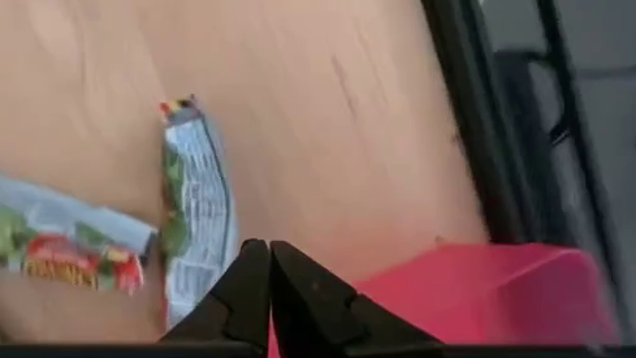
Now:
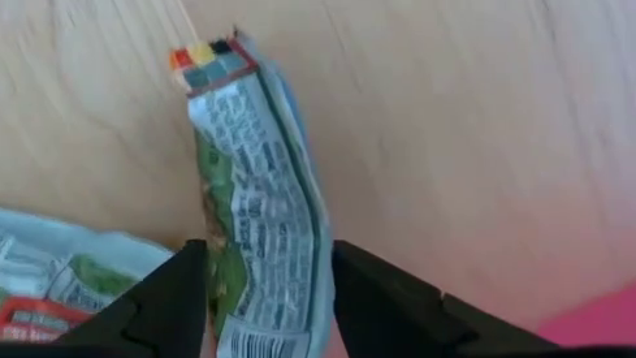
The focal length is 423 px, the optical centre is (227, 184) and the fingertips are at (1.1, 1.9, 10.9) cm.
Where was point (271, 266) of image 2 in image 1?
[202, 225]
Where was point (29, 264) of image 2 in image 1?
[51, 219]
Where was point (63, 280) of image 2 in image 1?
[71, 232]
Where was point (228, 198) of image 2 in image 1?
[180, 186]
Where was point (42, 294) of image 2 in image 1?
[60, 234]
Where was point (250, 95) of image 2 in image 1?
[197, 128]
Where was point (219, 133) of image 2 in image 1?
[180, 147]
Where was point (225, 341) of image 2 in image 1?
[172, 271]
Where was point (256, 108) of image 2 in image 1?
[200, 135]
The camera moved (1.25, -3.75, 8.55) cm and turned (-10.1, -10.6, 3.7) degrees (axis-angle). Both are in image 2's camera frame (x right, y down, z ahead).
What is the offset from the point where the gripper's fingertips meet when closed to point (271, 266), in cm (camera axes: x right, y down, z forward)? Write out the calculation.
In image 1: (202, 225)
Lens distortion: small
With the camera's turn undone = (202, 225) rotated by (10.1, 10.6, -3.7) degrees = (281, 149)
Disparity in y = 149 − 266 = -117 px
Pixels from centre = 149 − 184 = -35 px
Depth = (focal length × move down − pixels from centre × move ahead) / disparity = (423 × (-3.75) − (-35) × 8.55) / (-117) = (-1586.25 − (-299.25)) / (-117) = -1287 / (-117) = 11.0 cm
Right of the camera = (x − centre x) × depth / focal length = (271 − 227) × 11.0 / 423 = 1.1 cm
Down from the camera = (y − centre y) × depth / focal length = (266 − 184) × 11.0 / 423 = 2.1 cm
From the fingertips = (right, down, depth) − fingertips = (1.1, 2.1, 11.0) − (1.1, 1.9, 10.9) = (0.0, 0.2, 0.1) cm
Would closing now pinch that exact spot? yes
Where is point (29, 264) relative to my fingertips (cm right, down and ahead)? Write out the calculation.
In image 1: (51, 219)
Lens distortion: small
With the camera's turn undone = (51, 219) rotated by (10.1, 10.6, -3.7) degrees = (137, 152)
Disparity in y = 152 − 264 = -112 px
Pixels from centre = 152 − 184 = -32 px
Depth = (focal length × move down − pixels from centre × move ahead) / disparity = (423 × (-3.75) − (-32) × 8.55) / (-112) = (-1586.25 − (-273.6)) / (-112) = -1312.65 / (-112) = 11.7 cm
Right of the camera = (x − centre x) × depth / focal length = (29 − 227) × 11.7 / 423 = -5.5 cm
Down from the camera = (y − centre y) × depth / focal length = (264 − 184) × 11.7 / 423 = 2.2 cm
From the fingertips = (right, down, depth) − fingertips = (-5.5, 2.2, 11.7) − (1.1, 1.9, 10.9) = (-6.6, 0.3, 0.8) cm
Would closing now pinch that exact spot? no
